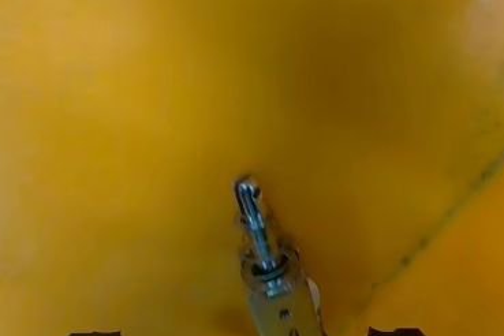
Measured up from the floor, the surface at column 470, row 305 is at 1.9 cm.
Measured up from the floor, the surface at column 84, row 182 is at 0.0 cm.
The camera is 9.9 cm above the floor.
